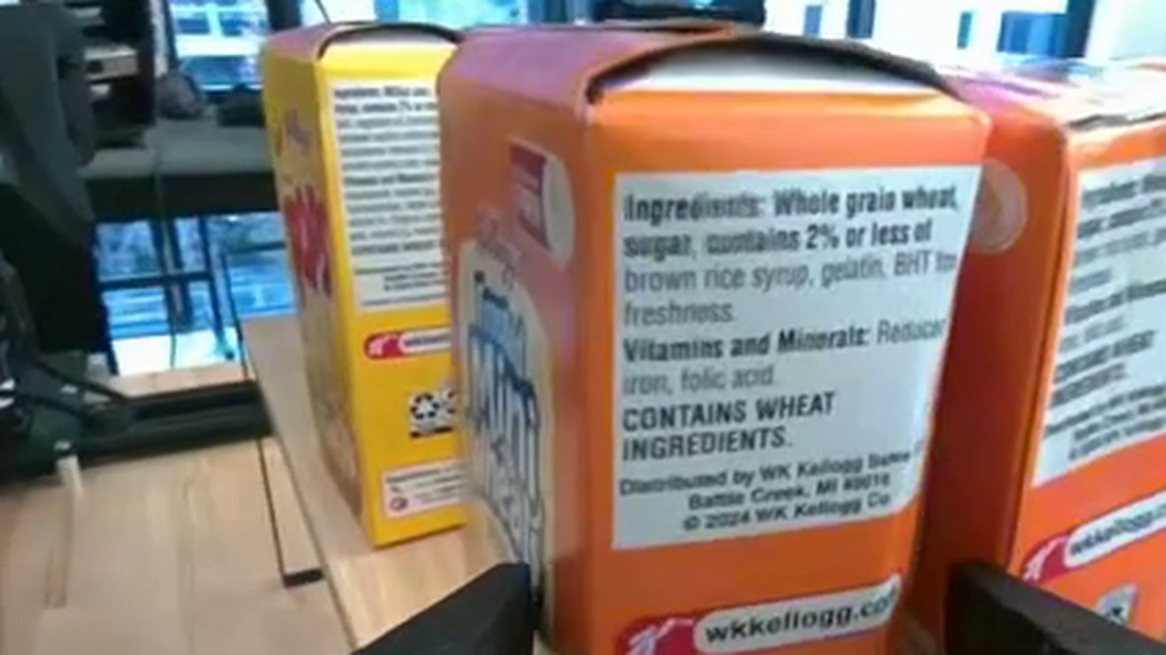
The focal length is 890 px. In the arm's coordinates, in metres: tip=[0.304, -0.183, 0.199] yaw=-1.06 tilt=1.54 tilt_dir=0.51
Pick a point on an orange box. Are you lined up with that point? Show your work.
Orange box: pixel (708, 183)
Spot straight below the gripper: (750, 594)
Gap right in the image ≈ -0.008 m
Gap up in the image ≈ -0.017 m, after correcting for the viewing angle (in raw pixels, the point is above the landing spot)
Image right, in the arm's axes = (cos(yaw), sin(yaw)) = (cos(-1.06), sin(-1.06)) = (0.489, -0.872)
Image up, in the arm's axes = (-sin(yaw), cos(yaw)) = (0.872, 0.489)
Move = gap right × image right + gap up × image up = -0.008 × (0.489, -0.872) + (-0.017) × (0.872, 0.489) = (-0.019, -0.001) m
Goal = tip + move = (0.304, -0.183) + (-0.019, -0.001) = (0.285, -0.184) m
Length of the move = √((-0.019)² + (-0.001)²) = 0.019 m
Lined up (within 0.02 m)? 0.019 < 0.02, so yes
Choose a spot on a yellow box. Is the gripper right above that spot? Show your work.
Yellow box: pixel (353, 127)
Spot straight below the gripper: (750, 594)
Gap right in the image ≈ -0.079 m
Gap up in the image ≈ 0.106 m
Image right, in the arm's axes = (cos(yaw), sin(yaw)) = (cos(-1.06), sin(-1.06)) = (0.489, -0.872)
Image up, in the arm's axes = (-sin(yaw), cos(yaw)) = (0.872, 0.489)
Move = gap right × image right + gap up × image up = -0.079 × (0.489, -0.872) + 0.106 × (0.872, 0.489) = (0.054, 0.121) m
Goal = tip + move = (0.304, -0.183) + (0.054, 0.121) = (0.358, -0.062) m
Length of the move = √(0.054² + 0.121²) = 0.133 m
Lined up (within 0.02 m)? 0.133 ≥ 0.02, so no
